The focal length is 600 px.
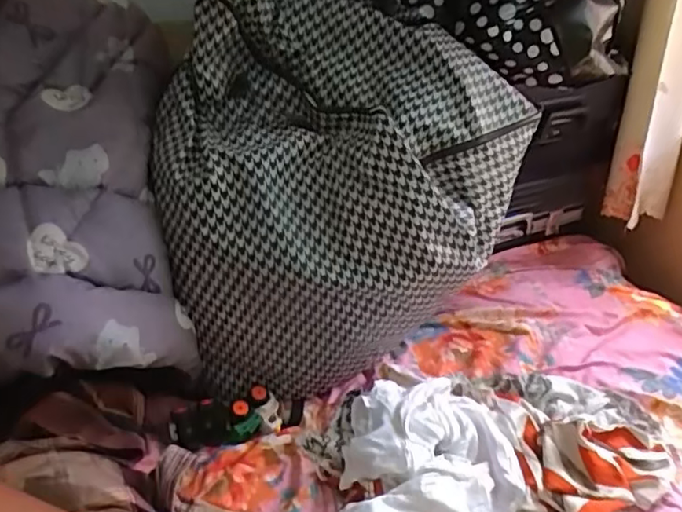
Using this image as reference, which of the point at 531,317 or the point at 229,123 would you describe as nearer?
the point at 229,123

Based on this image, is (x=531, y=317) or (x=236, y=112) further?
(x=531, y=317)

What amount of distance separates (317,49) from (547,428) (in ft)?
2.601

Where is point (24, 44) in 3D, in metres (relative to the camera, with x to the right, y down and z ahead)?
(-0.538, -0.361, 1.026)

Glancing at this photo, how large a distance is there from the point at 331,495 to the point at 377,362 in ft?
1.003

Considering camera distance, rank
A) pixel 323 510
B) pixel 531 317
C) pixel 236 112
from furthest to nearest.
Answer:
pixel 531 317 > pixel 236 112 > pixel 323 510

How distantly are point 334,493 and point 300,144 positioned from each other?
0.603m

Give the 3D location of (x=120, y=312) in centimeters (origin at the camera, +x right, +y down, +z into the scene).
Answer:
(-34.4, 8.9, 94.4)

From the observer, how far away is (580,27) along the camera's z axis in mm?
1175

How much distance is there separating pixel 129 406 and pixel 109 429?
0.163 ft

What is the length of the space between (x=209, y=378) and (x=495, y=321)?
64.6 cm

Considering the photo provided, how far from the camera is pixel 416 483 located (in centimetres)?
95.2

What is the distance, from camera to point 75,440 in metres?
1.035

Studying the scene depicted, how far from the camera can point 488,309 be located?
55.76 inches

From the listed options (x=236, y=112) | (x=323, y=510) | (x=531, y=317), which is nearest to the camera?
(x=323, y=510)

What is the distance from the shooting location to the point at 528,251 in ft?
5.282

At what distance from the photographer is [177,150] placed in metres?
1.061

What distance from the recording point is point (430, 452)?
39.79 inches

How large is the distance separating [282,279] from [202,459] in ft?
1.225

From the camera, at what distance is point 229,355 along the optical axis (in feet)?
3.753

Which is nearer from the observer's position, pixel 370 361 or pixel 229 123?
pixel 229 123

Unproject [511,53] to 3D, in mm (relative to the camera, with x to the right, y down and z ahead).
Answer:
(334, -398, 1182)

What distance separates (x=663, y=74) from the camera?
4.532 feet
